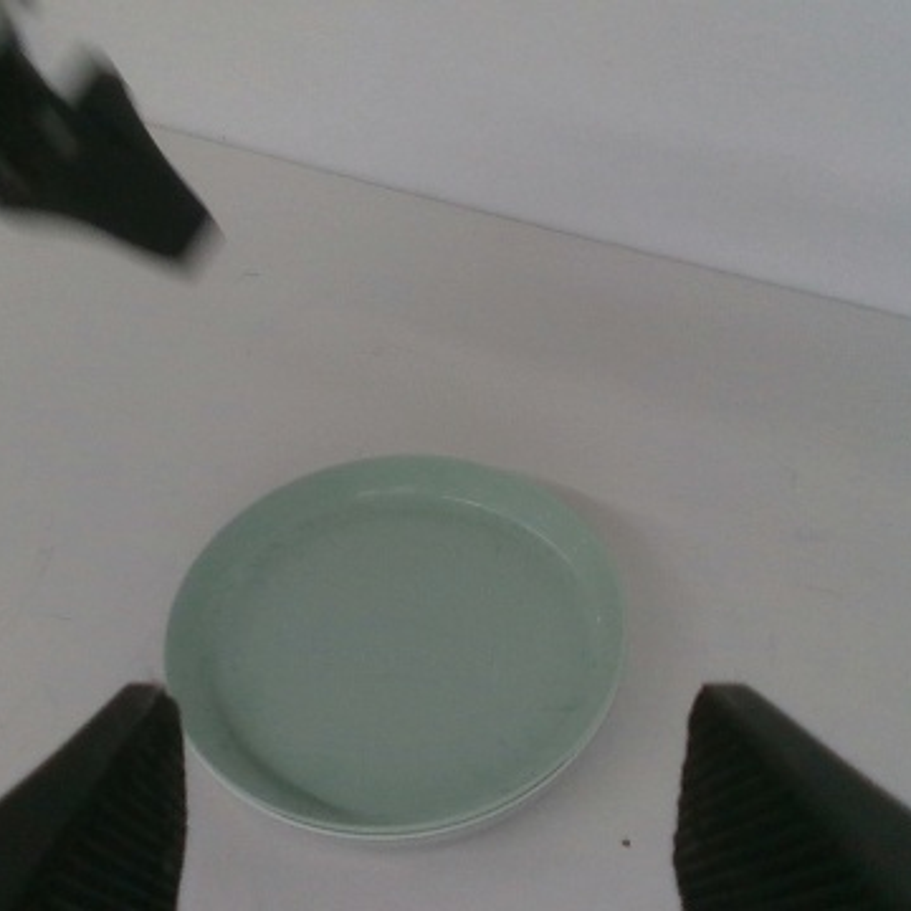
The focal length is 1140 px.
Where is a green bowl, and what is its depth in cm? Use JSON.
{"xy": [393, 631], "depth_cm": 48.3}
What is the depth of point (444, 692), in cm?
45.8
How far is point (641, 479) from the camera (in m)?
0.532
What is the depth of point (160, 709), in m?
0.107
